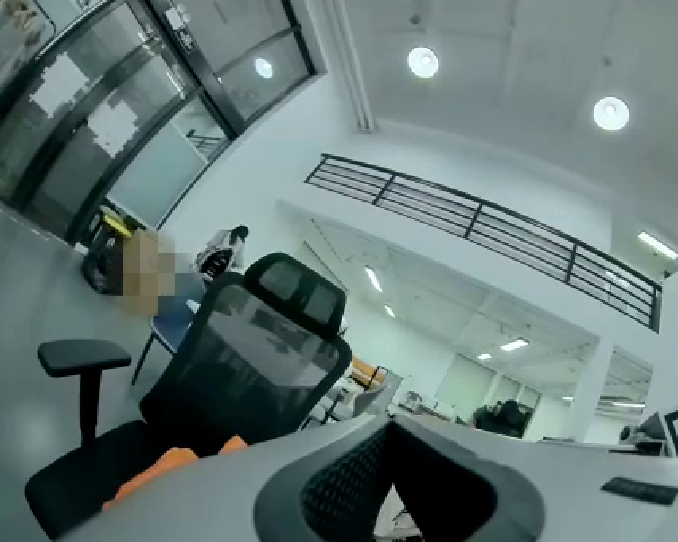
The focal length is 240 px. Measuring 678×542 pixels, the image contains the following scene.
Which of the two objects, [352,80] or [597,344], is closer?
[597,344]

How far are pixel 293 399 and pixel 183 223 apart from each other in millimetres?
3468

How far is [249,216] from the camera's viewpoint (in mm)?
4069

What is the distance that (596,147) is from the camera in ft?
8.760

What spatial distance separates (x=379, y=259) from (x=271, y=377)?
4.030 meters

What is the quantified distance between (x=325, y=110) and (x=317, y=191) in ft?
5.578

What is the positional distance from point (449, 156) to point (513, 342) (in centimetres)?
363.1

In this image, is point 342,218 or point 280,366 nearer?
point 280,366

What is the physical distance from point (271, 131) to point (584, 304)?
16.997ft

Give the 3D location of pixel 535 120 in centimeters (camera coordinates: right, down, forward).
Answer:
(353.3, -305.1, 324.8)

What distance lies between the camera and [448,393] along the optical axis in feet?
20.875

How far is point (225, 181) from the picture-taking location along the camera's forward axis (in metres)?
3.518

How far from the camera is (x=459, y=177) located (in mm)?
3593

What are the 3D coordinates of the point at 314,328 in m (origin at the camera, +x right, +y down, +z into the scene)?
(-0.084, 0.186, 0.787)

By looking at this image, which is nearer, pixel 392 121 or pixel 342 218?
pixel 342 218

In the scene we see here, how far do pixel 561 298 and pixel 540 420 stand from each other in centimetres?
633.0

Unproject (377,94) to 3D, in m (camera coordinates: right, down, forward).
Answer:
(0.687, -3.959, 4.747)

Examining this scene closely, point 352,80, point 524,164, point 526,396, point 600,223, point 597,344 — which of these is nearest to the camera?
point 597,344

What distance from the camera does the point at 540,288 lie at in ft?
7.519

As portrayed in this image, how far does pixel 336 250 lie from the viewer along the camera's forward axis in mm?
5993

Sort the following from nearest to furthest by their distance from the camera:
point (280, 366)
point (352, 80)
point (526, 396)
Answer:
point (280, 366), point (352, 80), point (526, 396)

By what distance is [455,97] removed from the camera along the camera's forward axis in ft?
13.176

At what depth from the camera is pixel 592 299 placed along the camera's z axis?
1968 mm
